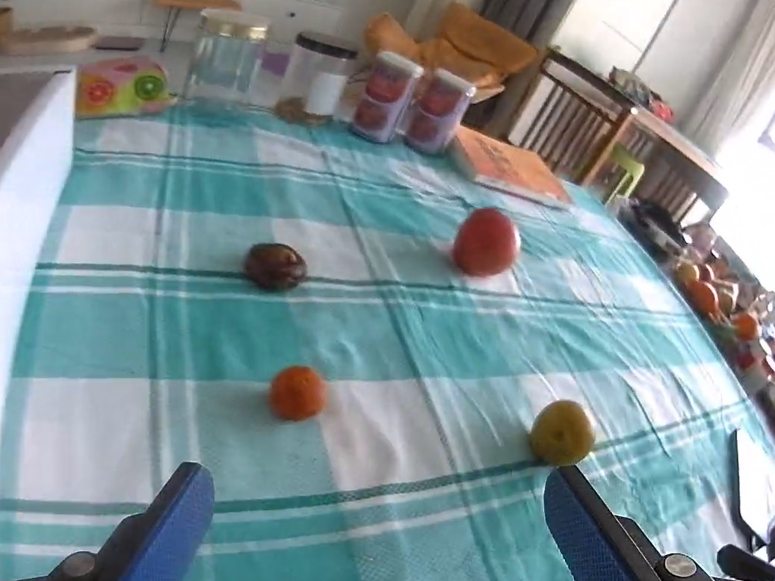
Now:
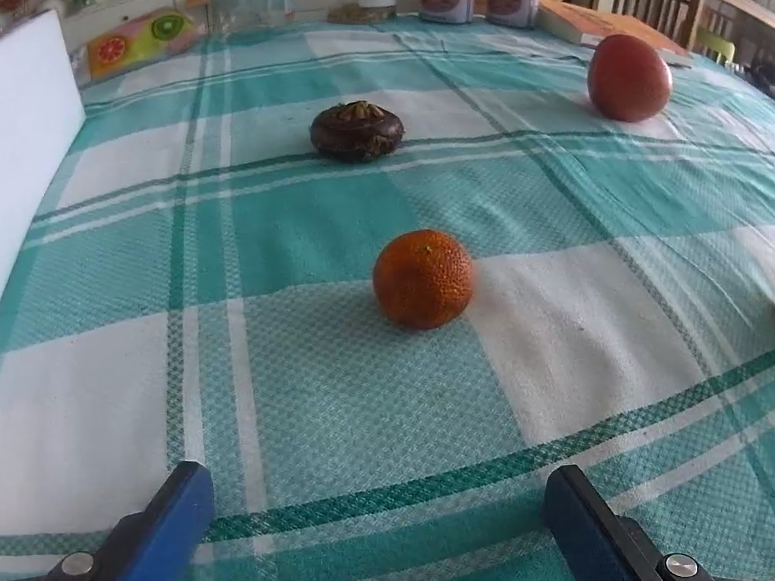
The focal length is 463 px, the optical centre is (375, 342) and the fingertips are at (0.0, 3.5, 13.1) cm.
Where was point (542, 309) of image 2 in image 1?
[361, 418]
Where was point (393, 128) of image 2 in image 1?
[300, 271]
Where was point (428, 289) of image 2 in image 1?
[299, 403]
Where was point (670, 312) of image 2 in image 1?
[441, 431]
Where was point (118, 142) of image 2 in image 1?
[102, 210]
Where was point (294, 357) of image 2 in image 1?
[222, 423]
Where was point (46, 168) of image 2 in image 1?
[45, 216]
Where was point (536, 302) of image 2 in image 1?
[359, 414]
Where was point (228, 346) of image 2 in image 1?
[185, 408]
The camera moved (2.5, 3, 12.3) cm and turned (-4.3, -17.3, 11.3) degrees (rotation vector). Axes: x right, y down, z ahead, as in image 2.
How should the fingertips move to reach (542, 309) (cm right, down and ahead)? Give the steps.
In image 1: (361, 418)
Lens distortion: small
With the camera's turn undone = (361, 418) rotated by (4.3, 17.3, -11.3) degrees = (515, 372)
Parallax in y = 372 - 309 = 63 px
Pixels from centre = 372 - 342 = 30 px
Depth = (focal length × move down - pixels from centre × move ahead) / parallax = (463 × 3 - 30 × 12.3) / 63 = (1389 - 369) / 63 = 1020 / 63 = 16.2 cm
Right of the camera ≈ 6.1 cm
Down from the camera ≈ -1.2 cm
From the fingertips = (right, down, depth) - fingertips = (6.1, -1.2, 16.2) - (0.0, 3.5, 13.1) = (6.1, -4.7, 3.1) cm
Between the fingers? no
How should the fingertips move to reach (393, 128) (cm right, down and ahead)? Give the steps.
In image 1: (300, 271)
Lens distortion: too large to triangulate
Estimated depth ≈ 21.0 cm
Right of the camera ≈ 0.9 cm
Down from the camera ≈ -10.5 cm
From the fingertips = (right, down, depth) - fingertips = (0.9, -10.5, 21.0) - (0.0, 3.5, 13.1) = (0.9, -14.0, 7.9) cm
Between the fingers? no
